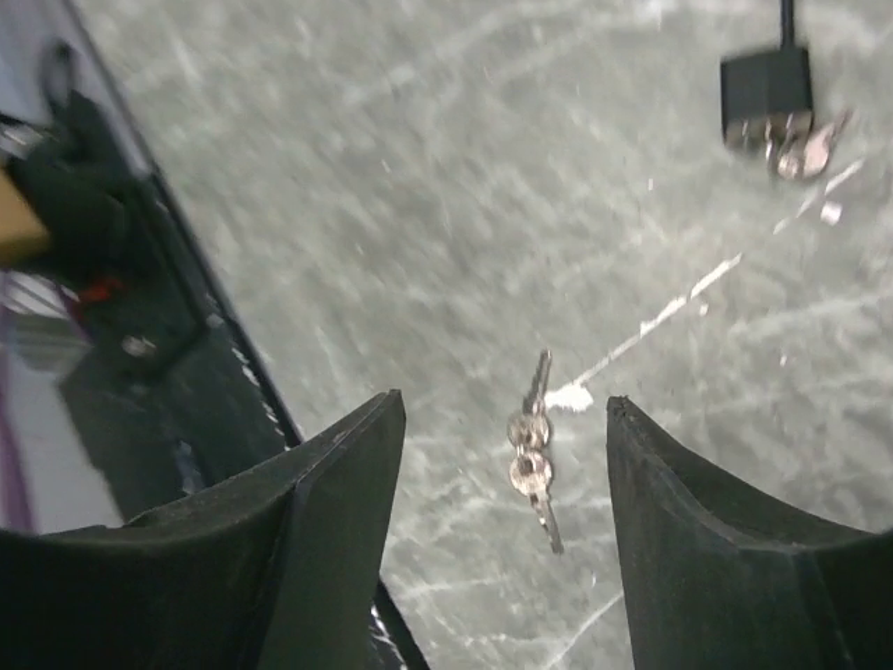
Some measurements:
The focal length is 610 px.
which direction does the black plug have to move sideways to be centered in the pic? -> Left.
vertically in the picture, does the black plug go down or up to reach the key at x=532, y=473? -> Down.
In the photo, is the black plug right or left of the key? -> Right.
